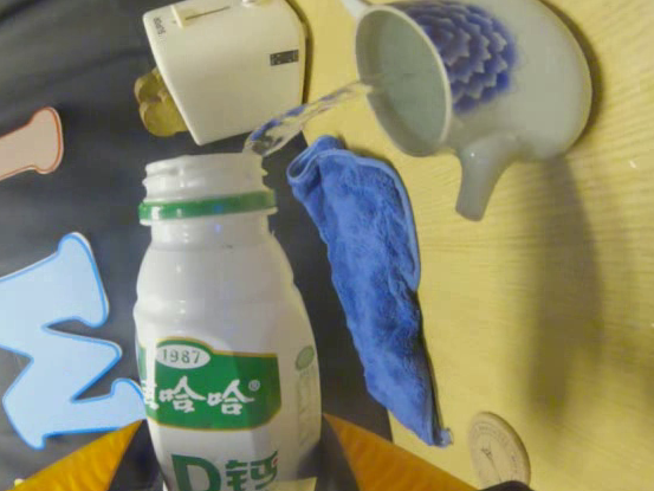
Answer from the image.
The z-distance from the camera to the point at x=54, y=175 is 19.6 in.
From the lens, the point at x=276, y=180 is about 22.0 in away.
In this image, the depth of the point at x=0, y=459 is roughly 16.5 in.
distance from the point at x=357, y=325 to the point at x=489, y=289 is roughly 8.3 in
